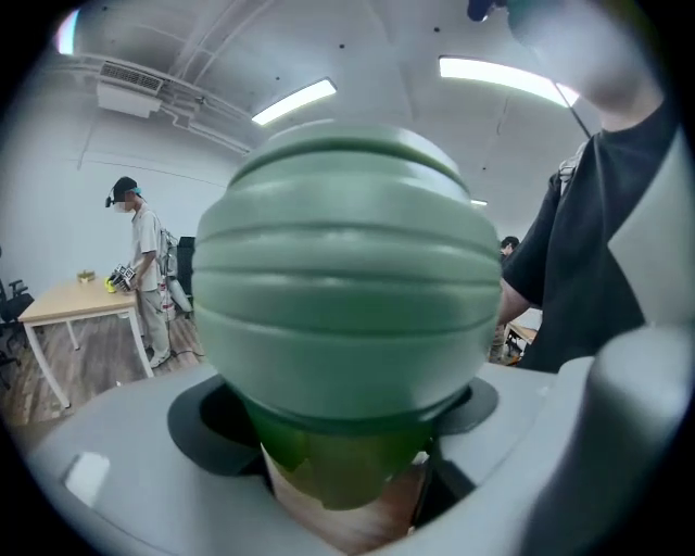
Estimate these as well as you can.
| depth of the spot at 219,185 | 242.4 centimetres |
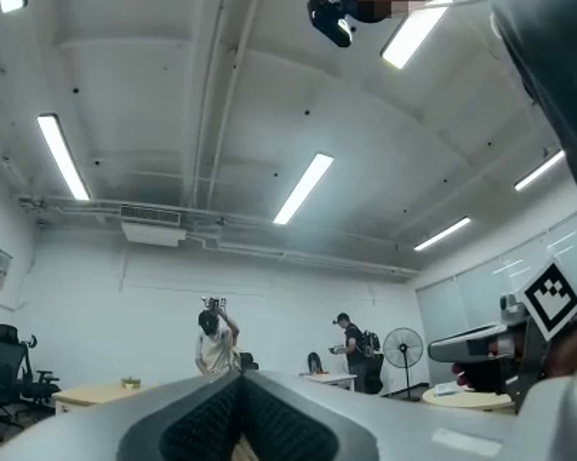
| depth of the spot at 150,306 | 280.9 centimetres |
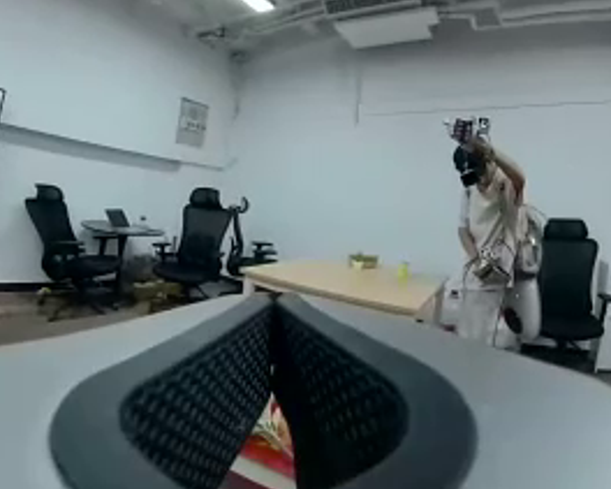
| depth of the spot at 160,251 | 334.0 centimetres |
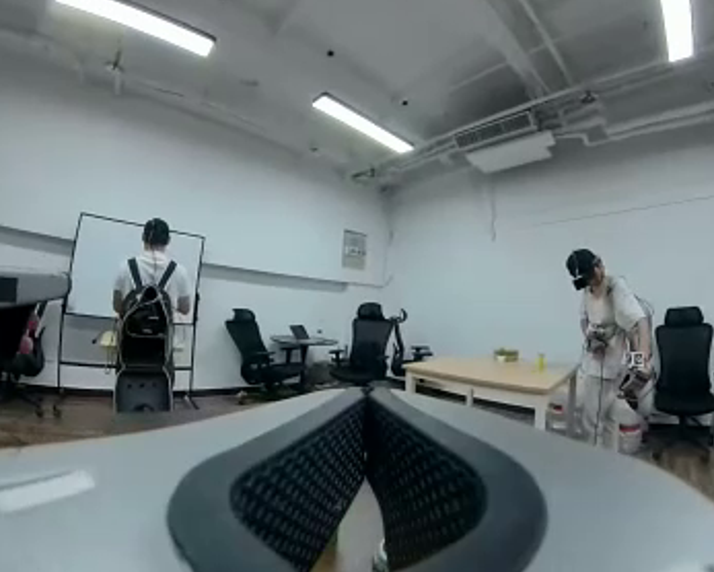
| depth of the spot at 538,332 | 324.3 centimetres |
